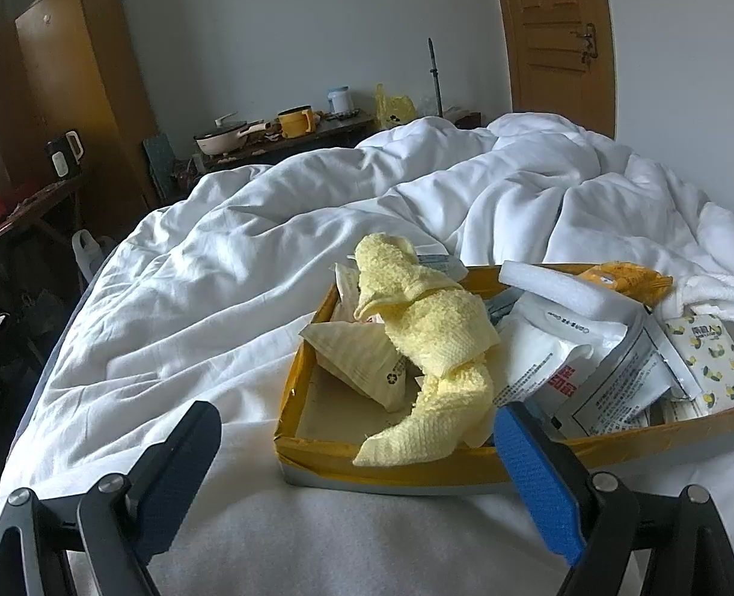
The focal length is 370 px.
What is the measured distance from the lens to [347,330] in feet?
0.69

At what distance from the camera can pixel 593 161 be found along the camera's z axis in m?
0.53

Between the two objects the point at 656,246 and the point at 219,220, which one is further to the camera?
the point at 219,220

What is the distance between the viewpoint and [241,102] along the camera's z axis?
1974 millimetres

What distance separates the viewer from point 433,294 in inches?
7.44

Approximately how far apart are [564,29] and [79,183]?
101.92 inches

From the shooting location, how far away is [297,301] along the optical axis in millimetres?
366

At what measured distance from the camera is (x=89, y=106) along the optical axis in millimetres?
1303

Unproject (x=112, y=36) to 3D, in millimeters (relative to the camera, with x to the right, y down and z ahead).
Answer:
(-1390, -1452, 1286)

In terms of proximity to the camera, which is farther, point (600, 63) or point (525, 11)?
point (525, 11)

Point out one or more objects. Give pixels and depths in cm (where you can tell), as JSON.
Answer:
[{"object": "door", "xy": [554, 0]}, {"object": "lemon-print tissue pack", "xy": [716, 364]}, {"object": "rumpled white duvet", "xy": [512, 186], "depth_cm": 44.7}, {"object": "crumpled yellow towel", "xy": [434, 330], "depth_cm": 17.6}, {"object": "shallow yellow-taped cardboard tray", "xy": [392, 466]}, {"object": "cluttered side table", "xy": [333, 130], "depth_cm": 171.4}]

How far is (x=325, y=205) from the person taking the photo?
0.54 meters

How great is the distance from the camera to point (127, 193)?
1.63 metres

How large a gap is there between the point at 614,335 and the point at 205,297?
0.37 metres

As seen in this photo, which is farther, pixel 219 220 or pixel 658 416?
pixel 219 220

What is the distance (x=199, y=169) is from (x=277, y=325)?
1807 mm

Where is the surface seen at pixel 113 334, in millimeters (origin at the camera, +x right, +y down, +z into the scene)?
(-262, 38, 318)

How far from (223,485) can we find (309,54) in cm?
235.7
